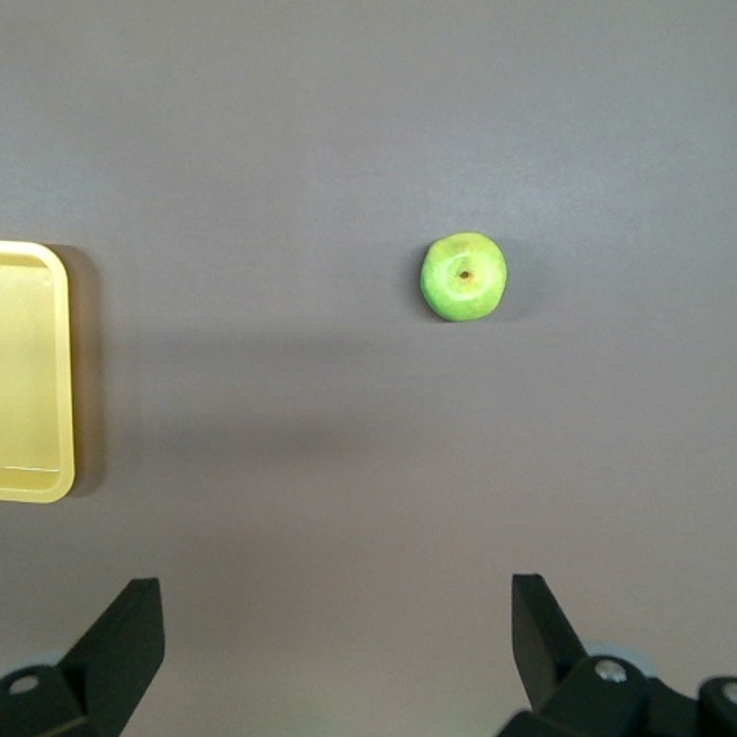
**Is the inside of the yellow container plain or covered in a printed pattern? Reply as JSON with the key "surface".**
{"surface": "plain"}

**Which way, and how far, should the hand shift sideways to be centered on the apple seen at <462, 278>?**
8.8 centimeters to the right, approximately.

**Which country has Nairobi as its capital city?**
Kenya

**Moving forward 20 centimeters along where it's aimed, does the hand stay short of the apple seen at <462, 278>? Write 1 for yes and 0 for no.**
1

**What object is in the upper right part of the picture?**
A green apple

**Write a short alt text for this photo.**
Gripper above a green apple and yellow tray

